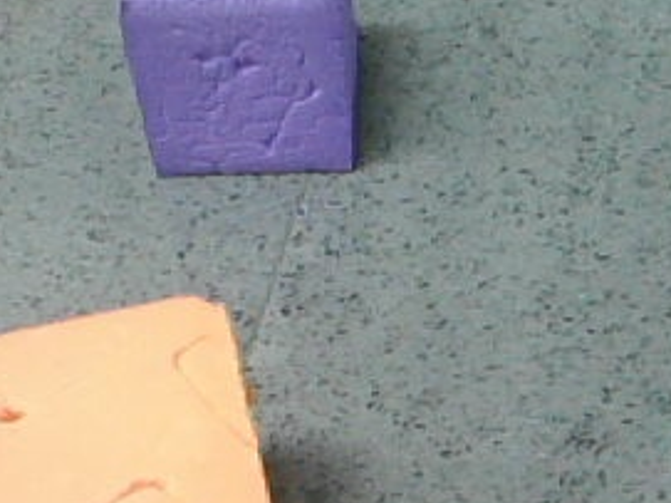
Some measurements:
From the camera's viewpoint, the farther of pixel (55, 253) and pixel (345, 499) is pixel (55, 253).
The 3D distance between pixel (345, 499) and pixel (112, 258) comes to 106 mm.
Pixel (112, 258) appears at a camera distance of 338 mm.
